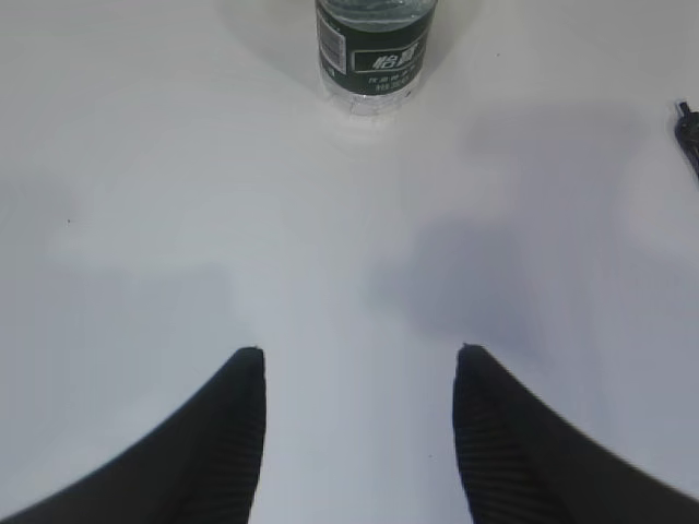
**Estimate the true distance between the spot at x=346, y=476 and the spot at x=426, y=480. I need it in cm.**
4.0

**What distance separates the spot at x=426, y=480 from the camera (cm)?**
26.9

**Tell me which of the spot at x=34, y=260 and the spot at x=460, y=415 is more distant from the lens.**
spot at x=34, y=260

**Compute the depth of the spot at x=86, y=424 in camera coordinates. I need it in cm.**
27.7

**Could you check if the spot at x=346, y=476 is closer to the camera than 10 centimetres? Write 1 for yes and 0 for no.**
0

